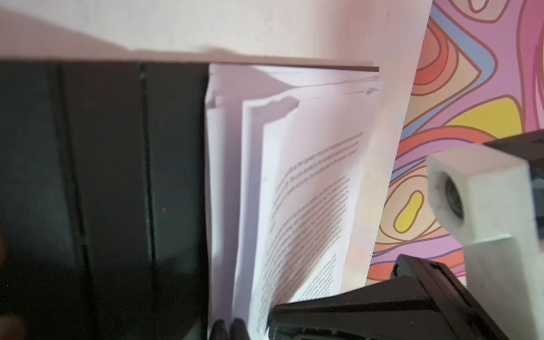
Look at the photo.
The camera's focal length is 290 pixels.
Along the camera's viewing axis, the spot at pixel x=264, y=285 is 14.2cm out.
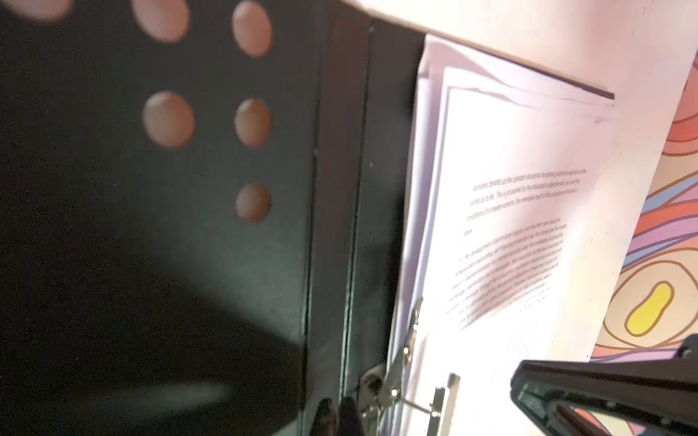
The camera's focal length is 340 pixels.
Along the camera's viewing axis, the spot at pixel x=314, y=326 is 9.7cm out.
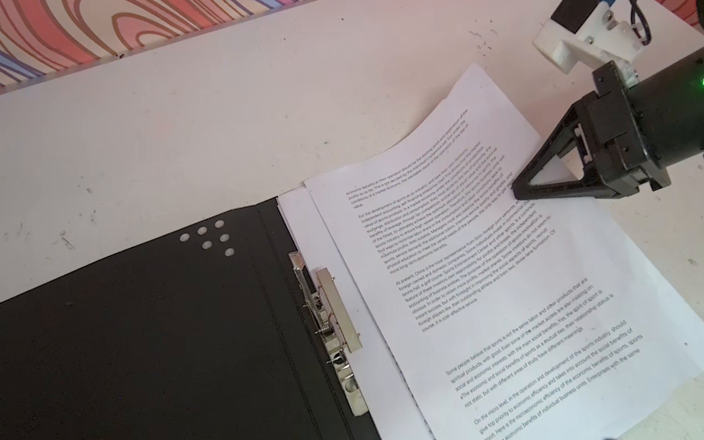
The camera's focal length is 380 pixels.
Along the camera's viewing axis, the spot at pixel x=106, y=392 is 29.1cm out.
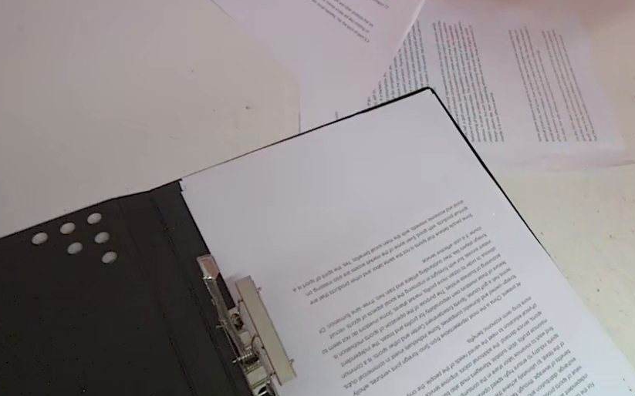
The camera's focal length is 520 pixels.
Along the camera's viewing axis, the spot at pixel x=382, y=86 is 46.9cm out.
